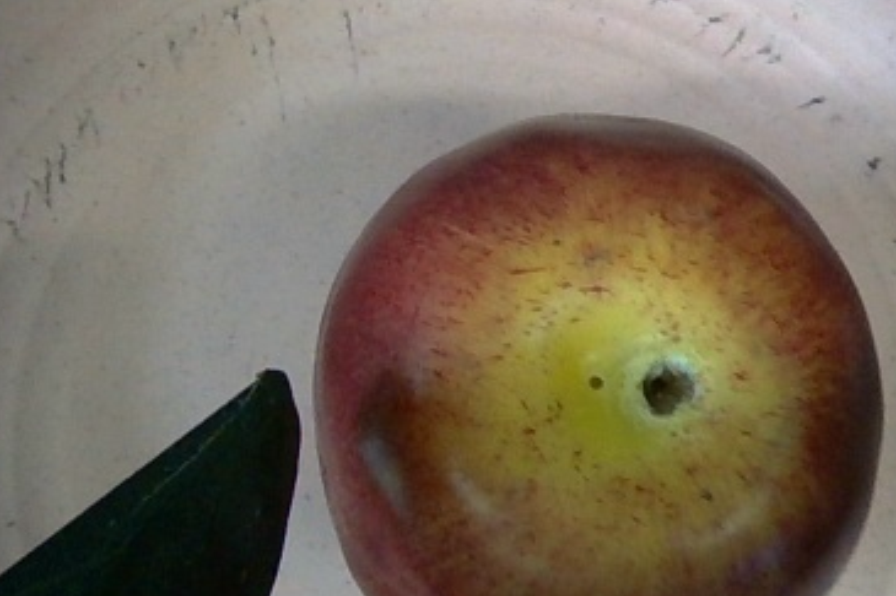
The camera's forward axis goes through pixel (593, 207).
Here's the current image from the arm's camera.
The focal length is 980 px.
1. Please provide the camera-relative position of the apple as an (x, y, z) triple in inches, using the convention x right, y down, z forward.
(0.0, 0.9, 4.3)
